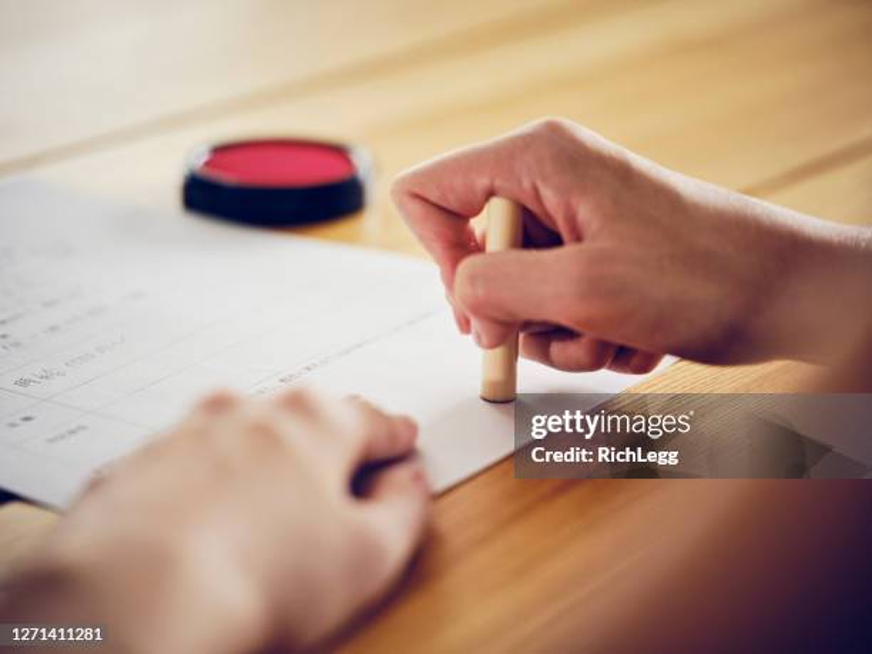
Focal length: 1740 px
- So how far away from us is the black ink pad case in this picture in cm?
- 64.1 centimetres.
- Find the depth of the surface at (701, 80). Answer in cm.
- 81.9 centimetres.
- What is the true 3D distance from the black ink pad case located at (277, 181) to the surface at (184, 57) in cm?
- 23.5 centimetres.
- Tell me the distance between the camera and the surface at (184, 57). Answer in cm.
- 85.3 centimetres.
